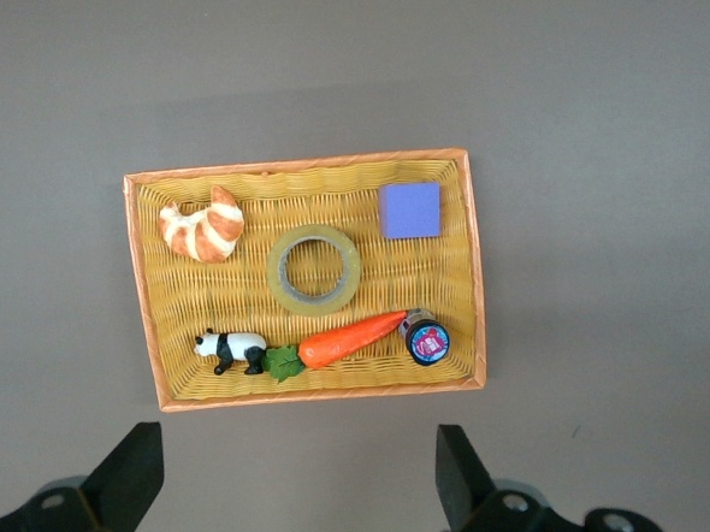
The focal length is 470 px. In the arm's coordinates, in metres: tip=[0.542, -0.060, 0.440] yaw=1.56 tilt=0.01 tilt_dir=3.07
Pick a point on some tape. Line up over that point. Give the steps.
Tape: pixel (309, 306)
Where the gripper would land: (320, 300)
Gap right in the image ≈ -0.013 m
Gap up in the image ≈ -0.005 m
Image right, in the arm's axes = (cos(yaw), sin(yaw)) = (cos(1.56), sin(1.56)) = (0.011, 1.000)
Image up, in the arm's axes = (-sin(yaw), cos(yaw)) = (-1.000, 0.011)
Move = gap right · image right + gap up · image up = -0.013 · (0.011, 1.000) + (-0.005) · (-1.000, 0.011) = (0.005, -0.013) m
Goal = tip + move = (0.542, -0.060) + (0.005, -0.013) = (0.547, -0.073) m
Length of the move = √(0.005² + (-0.013)²) = 0.014 m
Already lined up (within 0.02 m)? 0.014 < 0.02, so yes
